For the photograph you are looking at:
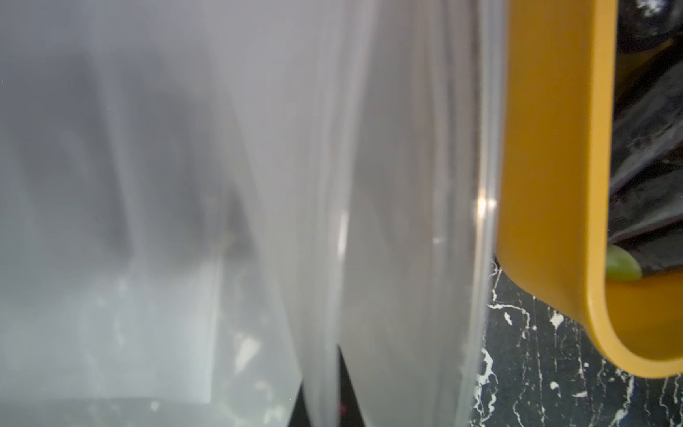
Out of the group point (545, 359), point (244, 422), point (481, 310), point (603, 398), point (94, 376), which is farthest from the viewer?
point (603, 398)

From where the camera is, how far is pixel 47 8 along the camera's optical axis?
0.339ft

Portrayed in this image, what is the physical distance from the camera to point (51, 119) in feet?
0.36

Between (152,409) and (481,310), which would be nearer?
(152,409)

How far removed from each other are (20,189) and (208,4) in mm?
116

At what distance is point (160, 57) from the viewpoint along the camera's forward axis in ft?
0.38

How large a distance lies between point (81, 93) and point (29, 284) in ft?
0.29

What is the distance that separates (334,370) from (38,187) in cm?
15.0

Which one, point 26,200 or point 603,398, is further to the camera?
point 603,398

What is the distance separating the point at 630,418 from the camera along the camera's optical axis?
24.3 cm

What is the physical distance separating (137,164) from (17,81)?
0.179ft

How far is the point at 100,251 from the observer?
0.12m

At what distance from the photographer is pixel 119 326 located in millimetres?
130

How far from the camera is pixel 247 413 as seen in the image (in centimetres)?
15.7

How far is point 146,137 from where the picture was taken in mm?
120

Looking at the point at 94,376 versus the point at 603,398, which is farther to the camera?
the point at 603,398

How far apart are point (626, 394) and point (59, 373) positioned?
0.40 meters

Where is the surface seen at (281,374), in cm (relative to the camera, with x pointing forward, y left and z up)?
(15.8, 3.6, -9.0)

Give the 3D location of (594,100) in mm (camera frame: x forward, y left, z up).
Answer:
(94, -85, 36)

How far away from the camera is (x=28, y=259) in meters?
0.12

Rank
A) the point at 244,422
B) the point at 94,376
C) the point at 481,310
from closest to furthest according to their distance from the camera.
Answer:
the point at 94,376
the point at 244,422
the point at 481,310

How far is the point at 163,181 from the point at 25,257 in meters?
0.07

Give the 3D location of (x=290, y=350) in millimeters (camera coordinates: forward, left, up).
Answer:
(158, 31, -76)
